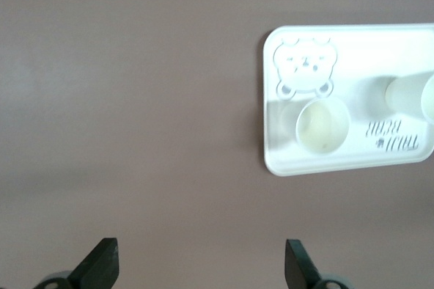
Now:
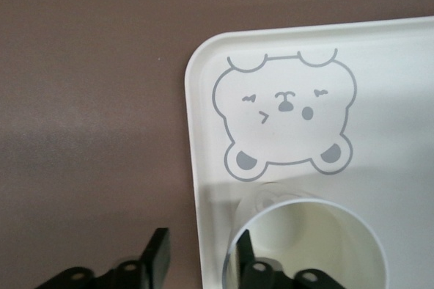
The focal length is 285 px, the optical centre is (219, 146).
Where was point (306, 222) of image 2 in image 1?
[311, 120]
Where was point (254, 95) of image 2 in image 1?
[291, 58]
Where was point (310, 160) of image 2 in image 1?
[315, 90]
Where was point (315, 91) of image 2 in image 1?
[319, 57]
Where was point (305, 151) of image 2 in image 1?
[313, 86]
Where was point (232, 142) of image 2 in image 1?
[280, 80]
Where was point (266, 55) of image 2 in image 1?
[299, 38]
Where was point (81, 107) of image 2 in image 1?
[208, 59]
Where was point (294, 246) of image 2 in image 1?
[305, 131]
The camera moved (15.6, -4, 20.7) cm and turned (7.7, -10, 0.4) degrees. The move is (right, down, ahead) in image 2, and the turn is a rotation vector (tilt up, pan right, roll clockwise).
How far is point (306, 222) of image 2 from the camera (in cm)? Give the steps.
Match in image 1: (311, 120)
Lens distortion: small
With the camera's turn undone = (311, 120) rotated by (-7.7, 10, -0.4) degrees = (369, 157)
Parallax in y = 157 - 222 = -65 px
Pixels from centre = 157 - 146 = 11 px
Depth = (focal length · move down - pixels from centre · move ahead) / parallax = (285 · (-4) - 11 · 20.7) / (-65) = (-1140 - 227.7) / (-65) = -1367.7 / (-65) = 21.0 cm
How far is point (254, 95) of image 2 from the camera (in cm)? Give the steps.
Match in image 1: (291, 58)
Lens distortion: small
With the camera's turn undone = (291, 58) rotated by (-7.7, 10, -0.4) degrees = (343, 94)
Parallax in x = 343 - 254 = 89 px
Pixels from centre = 343 - 219 = 124 px
Depth = (focal length · move right - pixels from centre · move ahead) / parallax = (285 · 15.6 - 124 · 20.7) / 89 = (4446 - 2566.8) / 89 = 1879.2 / 89 = 21.1 cm
